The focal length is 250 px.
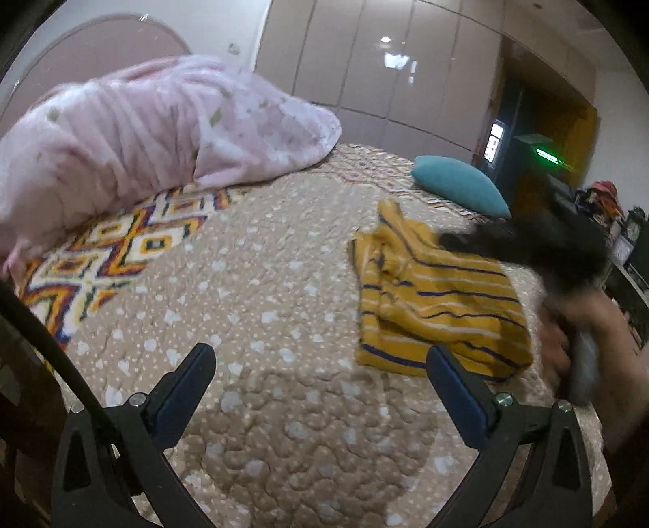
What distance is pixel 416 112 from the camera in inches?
68.09

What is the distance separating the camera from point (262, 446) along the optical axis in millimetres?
136

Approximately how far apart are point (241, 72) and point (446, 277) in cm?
64.9

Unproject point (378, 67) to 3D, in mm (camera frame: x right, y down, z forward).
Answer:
(490, -1748, 1562)

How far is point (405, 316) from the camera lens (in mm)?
207

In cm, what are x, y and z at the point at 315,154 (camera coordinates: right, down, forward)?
(-1.8, -37.9, 74.6)

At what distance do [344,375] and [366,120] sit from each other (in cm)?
222.1

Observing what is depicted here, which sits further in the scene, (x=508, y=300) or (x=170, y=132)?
(x=170, y=132)

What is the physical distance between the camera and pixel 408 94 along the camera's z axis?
1649 millimetres

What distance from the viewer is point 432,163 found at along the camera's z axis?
2.669 ft

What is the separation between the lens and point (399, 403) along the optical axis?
0.608ft

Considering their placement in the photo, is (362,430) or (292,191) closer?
(362,430)

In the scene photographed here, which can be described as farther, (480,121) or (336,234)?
(480,121)

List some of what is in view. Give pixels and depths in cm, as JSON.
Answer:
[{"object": "beige quilted bedspread", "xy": [264, 284], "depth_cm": 27.6}, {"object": "teal pillow", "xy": [458, 187], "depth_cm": 76.9}, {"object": "bunched pink floral blanket", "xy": [142, 142], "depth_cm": 32.0}, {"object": "small mustard-yellow garment", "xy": [438, 301], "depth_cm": 23.4}]

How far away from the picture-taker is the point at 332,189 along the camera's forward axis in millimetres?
594

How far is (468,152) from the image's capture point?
5.914 ft

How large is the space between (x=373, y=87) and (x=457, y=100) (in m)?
0.760

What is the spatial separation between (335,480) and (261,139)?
615 millimetres
